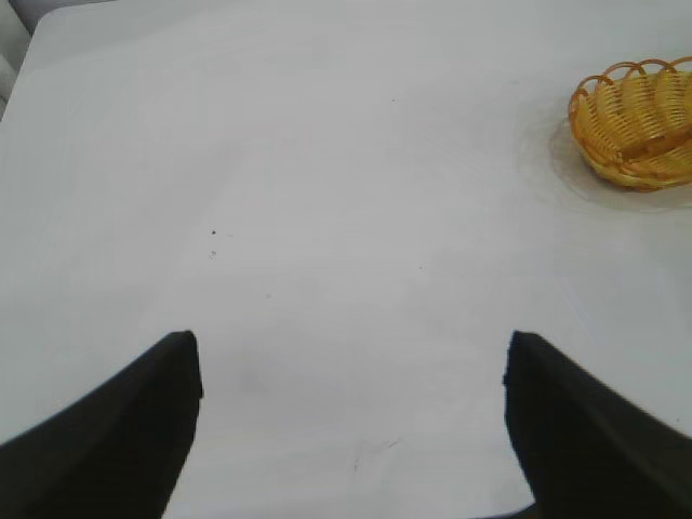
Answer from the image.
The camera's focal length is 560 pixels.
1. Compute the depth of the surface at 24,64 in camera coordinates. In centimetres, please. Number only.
56.9
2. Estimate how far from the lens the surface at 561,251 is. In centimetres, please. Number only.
41.4
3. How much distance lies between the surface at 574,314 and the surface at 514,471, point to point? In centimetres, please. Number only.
11.7
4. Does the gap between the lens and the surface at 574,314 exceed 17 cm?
yes
